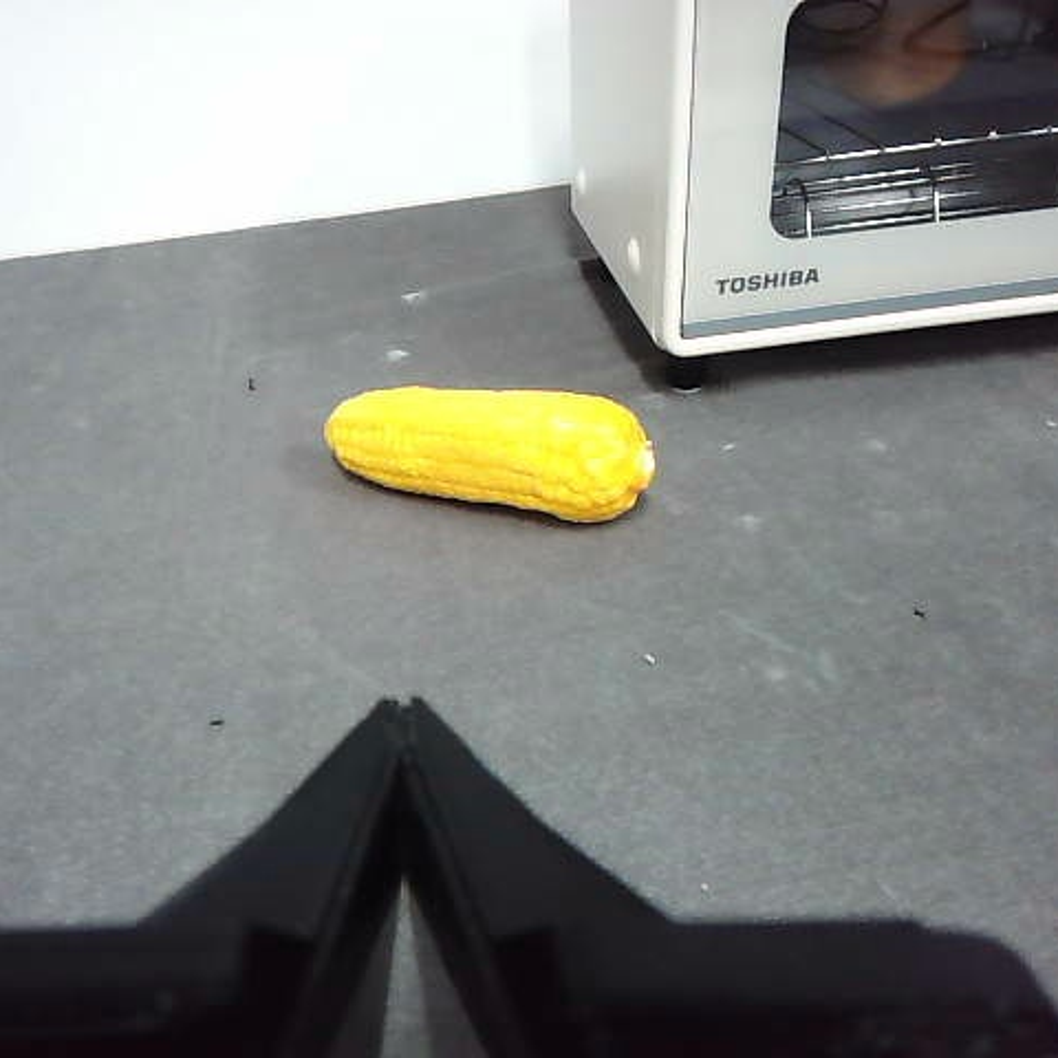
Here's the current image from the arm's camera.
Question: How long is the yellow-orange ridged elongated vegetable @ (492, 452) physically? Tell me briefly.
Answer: close to 13.6 centimeters

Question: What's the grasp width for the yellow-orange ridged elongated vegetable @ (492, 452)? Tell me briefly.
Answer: 4.4 centimeters or so.

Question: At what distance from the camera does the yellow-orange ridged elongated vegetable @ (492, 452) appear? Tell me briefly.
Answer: About 36.6 centimeters.

